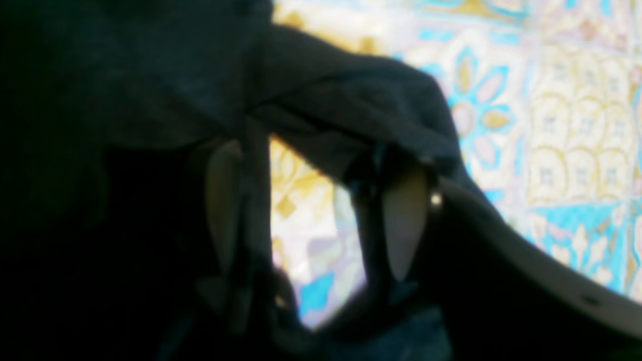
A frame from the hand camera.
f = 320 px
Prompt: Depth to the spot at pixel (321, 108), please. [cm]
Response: about 10.9 cm

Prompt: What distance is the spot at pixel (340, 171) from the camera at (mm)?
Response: about 115 mm

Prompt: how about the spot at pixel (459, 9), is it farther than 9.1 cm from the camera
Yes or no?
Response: yes

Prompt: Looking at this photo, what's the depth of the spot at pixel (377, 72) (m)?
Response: about 0.118 m

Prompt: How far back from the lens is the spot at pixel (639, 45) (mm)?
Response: about 200 mm

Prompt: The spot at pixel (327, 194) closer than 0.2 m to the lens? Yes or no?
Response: yes

